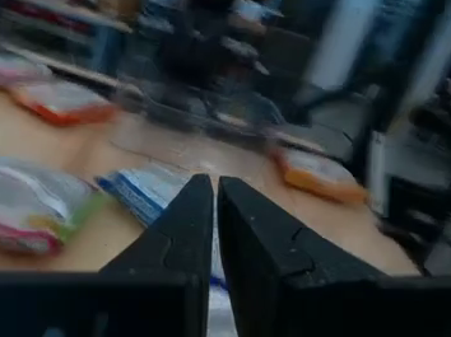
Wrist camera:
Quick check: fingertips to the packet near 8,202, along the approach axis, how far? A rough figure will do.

20cm

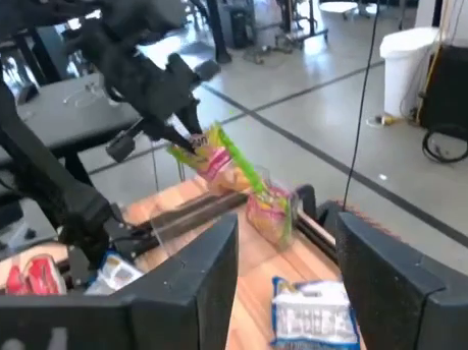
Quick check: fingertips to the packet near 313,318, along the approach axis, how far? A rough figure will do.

28cm

